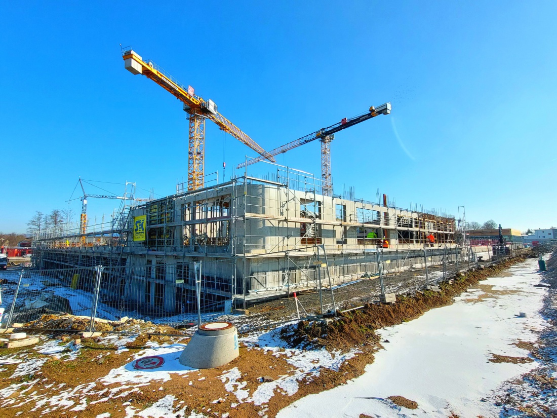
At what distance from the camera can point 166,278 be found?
17281 millimetres

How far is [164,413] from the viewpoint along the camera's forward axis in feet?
12.1

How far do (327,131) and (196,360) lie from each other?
44.2 meters

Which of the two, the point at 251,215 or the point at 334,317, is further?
the point at 251,215

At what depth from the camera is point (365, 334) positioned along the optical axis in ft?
21.9

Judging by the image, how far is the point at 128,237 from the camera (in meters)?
22.1

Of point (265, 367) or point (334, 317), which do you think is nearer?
point (265, 367)

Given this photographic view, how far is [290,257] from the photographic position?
14.8 meters

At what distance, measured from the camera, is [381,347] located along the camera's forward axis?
605cm

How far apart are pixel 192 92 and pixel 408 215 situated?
29650 millimetres

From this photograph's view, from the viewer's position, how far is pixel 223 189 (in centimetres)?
1522

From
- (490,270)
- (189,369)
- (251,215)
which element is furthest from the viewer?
(490,270)

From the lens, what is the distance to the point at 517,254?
36.0m

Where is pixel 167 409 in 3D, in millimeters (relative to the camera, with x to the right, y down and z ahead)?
(-1569, 2830, 3771)

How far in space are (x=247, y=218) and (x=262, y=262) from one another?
2413mm

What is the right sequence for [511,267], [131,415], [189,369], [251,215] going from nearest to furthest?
1. [131,415]
2. [189,369]
3. [251,215]
4. [511,267]

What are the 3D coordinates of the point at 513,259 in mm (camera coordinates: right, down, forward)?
(25717, 5493, 29281)

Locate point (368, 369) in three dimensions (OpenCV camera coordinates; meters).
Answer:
(1.72, 3.05, 5.10)

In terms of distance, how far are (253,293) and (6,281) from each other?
25.1m

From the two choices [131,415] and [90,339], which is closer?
[131,415]

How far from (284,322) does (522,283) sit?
49.5 feet

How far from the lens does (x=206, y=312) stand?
41.2ft

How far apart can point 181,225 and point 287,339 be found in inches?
465
